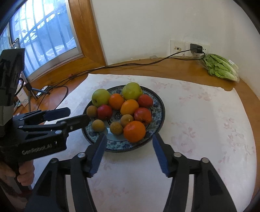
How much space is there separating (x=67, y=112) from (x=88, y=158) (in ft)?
0.454

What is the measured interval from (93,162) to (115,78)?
1.020 feet

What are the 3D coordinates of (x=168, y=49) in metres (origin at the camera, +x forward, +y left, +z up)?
(0.415, -0.191, 0.298)

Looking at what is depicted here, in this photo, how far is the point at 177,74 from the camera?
317 millimetres

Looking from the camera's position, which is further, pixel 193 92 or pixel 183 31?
pixel 183 31

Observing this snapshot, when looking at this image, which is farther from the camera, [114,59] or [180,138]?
[114,59]

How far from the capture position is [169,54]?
43.1cm

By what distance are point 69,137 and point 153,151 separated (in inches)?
7.12

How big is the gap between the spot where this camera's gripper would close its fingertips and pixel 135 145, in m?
0.028

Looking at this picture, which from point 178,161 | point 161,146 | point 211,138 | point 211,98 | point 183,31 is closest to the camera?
point 178,161

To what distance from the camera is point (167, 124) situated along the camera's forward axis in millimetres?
184

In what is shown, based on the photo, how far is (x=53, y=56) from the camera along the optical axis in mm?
551

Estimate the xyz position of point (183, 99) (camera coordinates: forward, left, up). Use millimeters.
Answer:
(221, -131, 24)

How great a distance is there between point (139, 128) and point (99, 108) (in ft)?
0.310

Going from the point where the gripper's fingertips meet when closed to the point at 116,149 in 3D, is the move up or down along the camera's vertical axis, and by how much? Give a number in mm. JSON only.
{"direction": "down", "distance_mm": 27}

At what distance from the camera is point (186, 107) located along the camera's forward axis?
7.99 inches

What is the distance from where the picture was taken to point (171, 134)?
0.552 feet

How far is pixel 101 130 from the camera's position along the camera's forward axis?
0.181m

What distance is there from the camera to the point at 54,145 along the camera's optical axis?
0.069 meters

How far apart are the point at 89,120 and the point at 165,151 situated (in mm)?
114

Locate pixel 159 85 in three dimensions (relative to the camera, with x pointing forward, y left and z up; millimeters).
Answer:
(275, -83, 70)

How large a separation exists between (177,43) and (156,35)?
11.9 centimetres

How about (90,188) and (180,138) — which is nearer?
(90,188)

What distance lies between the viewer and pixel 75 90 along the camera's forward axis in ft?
1.083

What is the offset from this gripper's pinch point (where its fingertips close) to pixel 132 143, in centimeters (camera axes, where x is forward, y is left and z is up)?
(2.8, -0.2, -1.9)

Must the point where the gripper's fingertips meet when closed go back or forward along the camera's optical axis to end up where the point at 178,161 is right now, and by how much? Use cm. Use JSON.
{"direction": "back", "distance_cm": 6.6}

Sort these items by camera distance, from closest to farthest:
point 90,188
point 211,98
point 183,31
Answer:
point 90,188 → point 211,98 → point 183,31
